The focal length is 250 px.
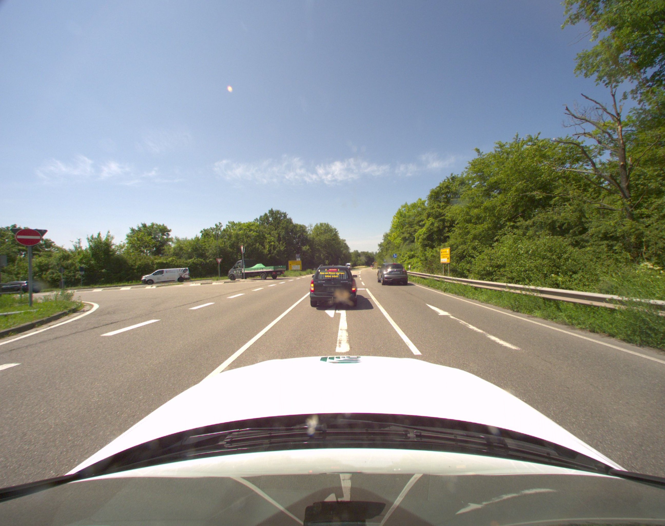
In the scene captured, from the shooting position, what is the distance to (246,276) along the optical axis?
27843 millimetres

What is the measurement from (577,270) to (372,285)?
10.4m

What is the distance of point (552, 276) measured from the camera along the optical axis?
8093 millimetres

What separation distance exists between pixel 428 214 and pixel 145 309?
2478cm

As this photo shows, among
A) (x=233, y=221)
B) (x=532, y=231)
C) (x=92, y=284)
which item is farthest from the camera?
(x=233, y=221)

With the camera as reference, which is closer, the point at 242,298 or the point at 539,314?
the point at 539,314

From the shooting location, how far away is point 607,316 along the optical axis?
15.7 ft

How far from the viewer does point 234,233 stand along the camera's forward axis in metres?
47.2

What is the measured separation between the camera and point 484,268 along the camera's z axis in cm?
1259

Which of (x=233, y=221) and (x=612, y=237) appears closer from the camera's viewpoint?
(x=612, y=237)

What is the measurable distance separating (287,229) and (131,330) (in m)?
53.8

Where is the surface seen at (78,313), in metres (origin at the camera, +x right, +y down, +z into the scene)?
(-8.89, 1.77, 8.56)

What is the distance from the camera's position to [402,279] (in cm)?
1609

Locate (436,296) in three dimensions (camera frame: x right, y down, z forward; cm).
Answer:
(451, 157, 1131)

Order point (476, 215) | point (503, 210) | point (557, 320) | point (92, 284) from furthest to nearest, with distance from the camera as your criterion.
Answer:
point (92, 284) → point (476, 215) → point (503, 210) → point (557, 320)

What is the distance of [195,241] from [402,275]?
3736cm

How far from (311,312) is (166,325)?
149 inches

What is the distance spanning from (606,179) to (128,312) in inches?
733

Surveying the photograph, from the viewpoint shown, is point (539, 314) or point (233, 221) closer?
point (539, 314)

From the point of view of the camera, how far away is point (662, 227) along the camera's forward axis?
294 inches

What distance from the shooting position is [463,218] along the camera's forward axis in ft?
51.9

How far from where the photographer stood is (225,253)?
4371 cm

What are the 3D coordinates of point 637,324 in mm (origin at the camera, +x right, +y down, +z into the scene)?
(5268, 1094, 4362)
